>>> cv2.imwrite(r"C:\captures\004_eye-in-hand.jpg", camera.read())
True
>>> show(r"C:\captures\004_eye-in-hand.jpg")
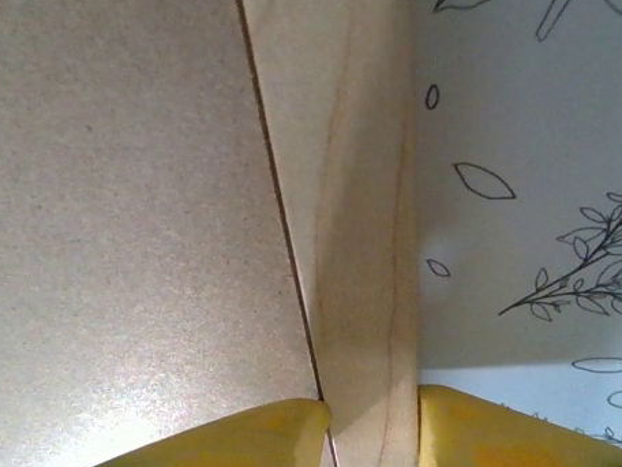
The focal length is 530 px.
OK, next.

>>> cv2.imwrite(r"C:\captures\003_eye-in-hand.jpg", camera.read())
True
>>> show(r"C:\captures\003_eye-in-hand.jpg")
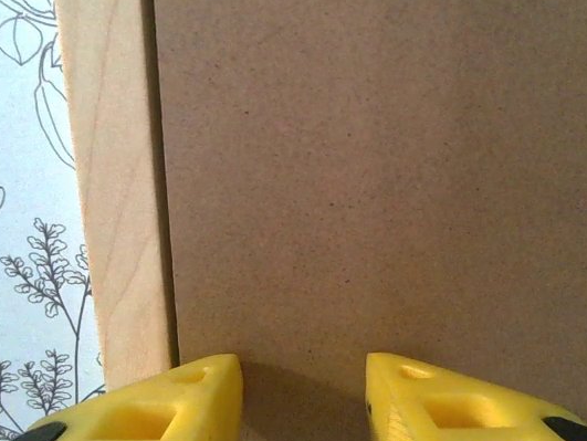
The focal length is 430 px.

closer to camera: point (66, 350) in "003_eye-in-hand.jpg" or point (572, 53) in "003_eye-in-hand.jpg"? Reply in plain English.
I'd say point (572, 53) in "003_eye-in-hand.jpg".
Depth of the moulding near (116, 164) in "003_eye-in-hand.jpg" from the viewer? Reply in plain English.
The camera is 8.3 centimeters from the moulding near (116, 164) in "003_eye-in-hand.jpg".
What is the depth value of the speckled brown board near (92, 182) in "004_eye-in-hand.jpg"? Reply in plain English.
Roughly 8.3 centimeters from the viewpoint.
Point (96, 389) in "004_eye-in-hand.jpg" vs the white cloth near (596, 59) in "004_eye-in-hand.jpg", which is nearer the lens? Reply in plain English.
I'd say the white cloth near (596, 59) in "004_eye-in-hand.jpg".
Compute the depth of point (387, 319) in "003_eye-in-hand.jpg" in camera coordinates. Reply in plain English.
About 9.2 centimeters.
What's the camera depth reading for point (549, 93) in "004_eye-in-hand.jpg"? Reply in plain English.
6.4 centimeters from the camera.
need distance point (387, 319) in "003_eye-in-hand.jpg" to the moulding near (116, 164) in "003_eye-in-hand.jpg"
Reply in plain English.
Roughly 6.4 centimeters.
